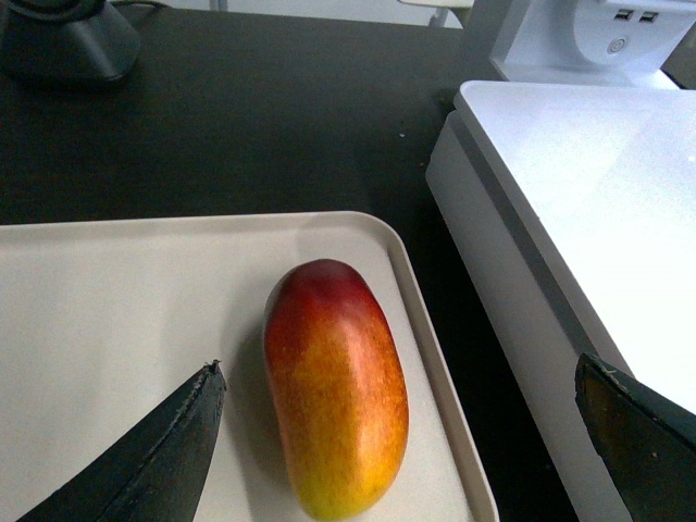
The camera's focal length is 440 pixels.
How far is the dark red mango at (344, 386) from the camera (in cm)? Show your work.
Physical span: about 5.6 cm
Opposite edges: (273, 402), (403, 374)
Span in pixels = sqrt((403 - 273)^2 + (402 - 374)^2) = 133 px
Depth = focal length * physical span / span in pixels = 440 * 5.6 / 133 = 18.5 cm
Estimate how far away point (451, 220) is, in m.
0.28
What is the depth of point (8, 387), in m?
0.20
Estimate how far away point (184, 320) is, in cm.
23.9
